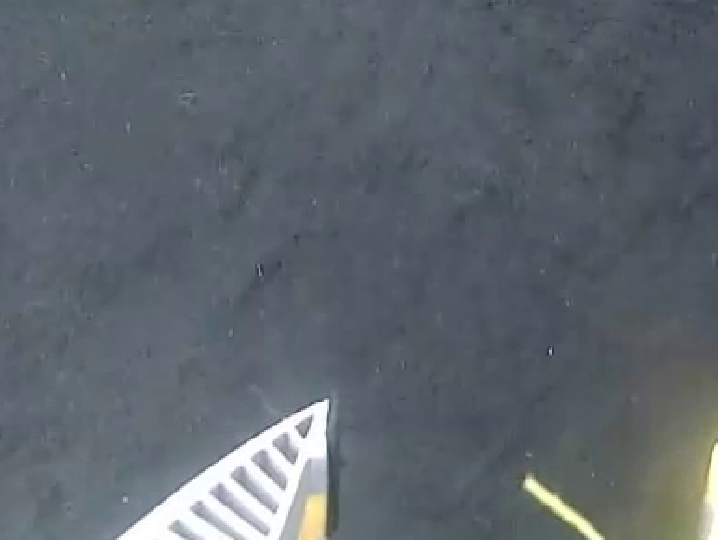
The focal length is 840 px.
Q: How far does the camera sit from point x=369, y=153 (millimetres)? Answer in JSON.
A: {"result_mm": 242}
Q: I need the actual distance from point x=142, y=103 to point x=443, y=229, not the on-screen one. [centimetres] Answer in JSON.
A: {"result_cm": 9.9}
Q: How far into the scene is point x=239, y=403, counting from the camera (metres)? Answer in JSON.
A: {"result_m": 0.231}
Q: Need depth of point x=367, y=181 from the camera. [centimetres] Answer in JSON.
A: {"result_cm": 24.0}
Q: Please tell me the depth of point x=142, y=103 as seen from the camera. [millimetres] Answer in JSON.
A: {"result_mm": 259}
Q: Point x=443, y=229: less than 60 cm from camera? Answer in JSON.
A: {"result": true}
